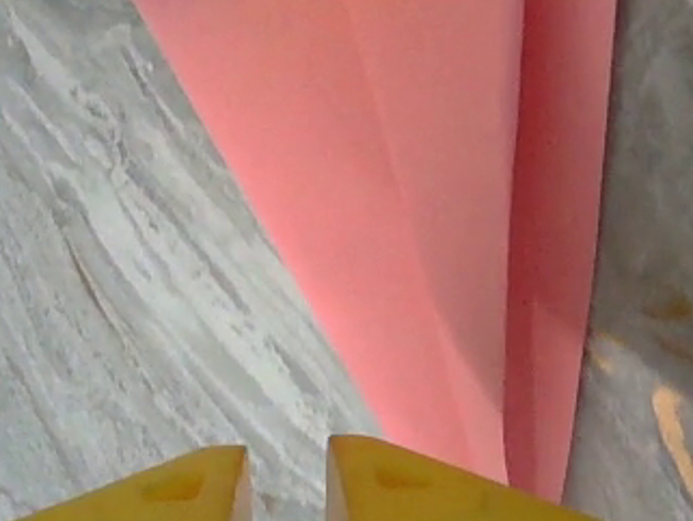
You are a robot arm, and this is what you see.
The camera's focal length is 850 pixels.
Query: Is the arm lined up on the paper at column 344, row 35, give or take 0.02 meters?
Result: No
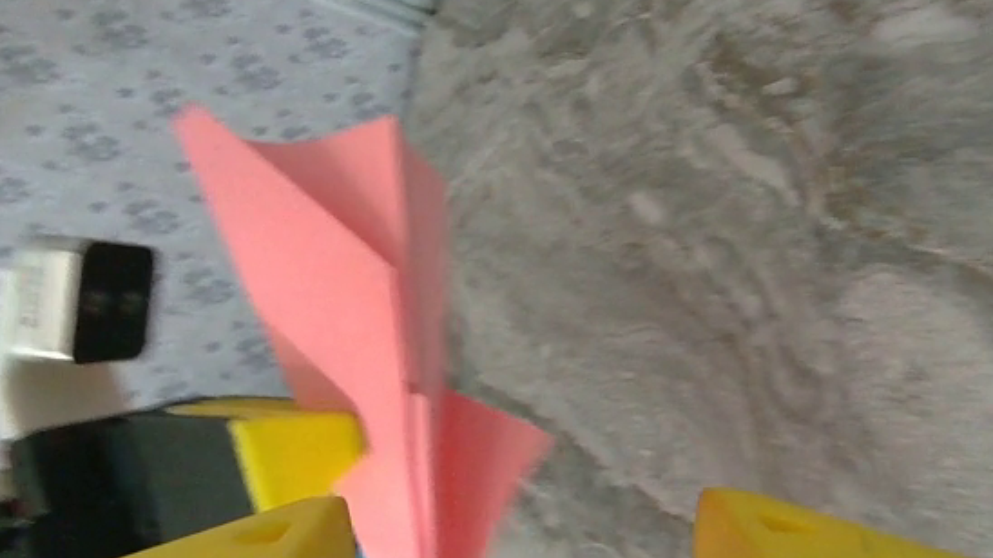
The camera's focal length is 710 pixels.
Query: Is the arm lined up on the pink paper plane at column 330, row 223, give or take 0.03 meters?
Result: No
